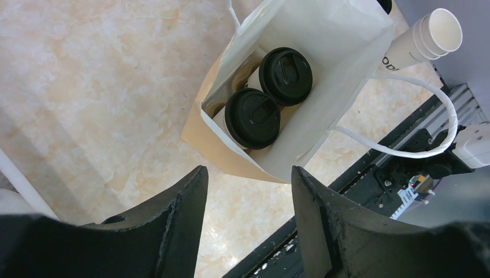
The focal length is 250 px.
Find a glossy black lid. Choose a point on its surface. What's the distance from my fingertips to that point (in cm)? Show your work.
Where the fingertips would meet: at (249, 171), depth ~ 14.9 cm
Glossy black lid: at (252, 113), depth ~ 34.1 cm
Ahead = object depth - fingertip depth = 34.1 - 14.9 = 19.2 cm
Right of the fingertips ~ 0.5 cm
Down from the fingertips ~ -5.4 cm
Distance = sqrt(ahead**2 + right**2 + down**2) = sqrt(19.2**2 + 0.5**2 + (-5.4)**2) = 20.0 cm
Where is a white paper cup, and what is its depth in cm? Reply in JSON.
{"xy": [441, 26], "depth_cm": 48.1}
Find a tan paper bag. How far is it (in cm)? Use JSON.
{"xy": [337, 30], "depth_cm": 31.6}
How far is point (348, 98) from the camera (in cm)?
25.8
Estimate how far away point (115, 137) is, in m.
0.423
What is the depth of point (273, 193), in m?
0.494
